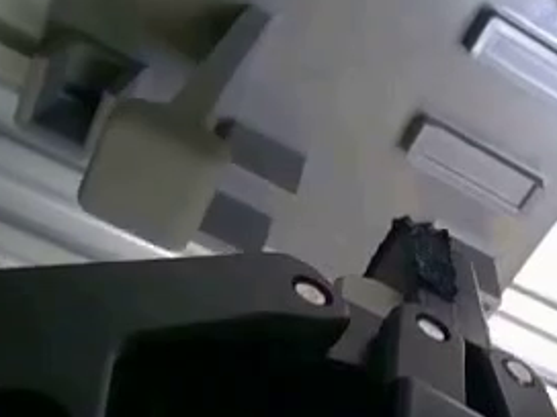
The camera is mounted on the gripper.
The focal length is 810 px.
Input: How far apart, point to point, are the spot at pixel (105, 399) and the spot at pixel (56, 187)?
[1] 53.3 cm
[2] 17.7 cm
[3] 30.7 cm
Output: [3] 30.7 cm
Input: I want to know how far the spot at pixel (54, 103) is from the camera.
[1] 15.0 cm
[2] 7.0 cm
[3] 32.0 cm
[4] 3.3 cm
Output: [3] 32.0 cm
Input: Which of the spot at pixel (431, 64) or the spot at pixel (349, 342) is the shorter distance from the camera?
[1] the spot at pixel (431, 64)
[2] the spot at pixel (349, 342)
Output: [2] the spot at pixel (349, 342)
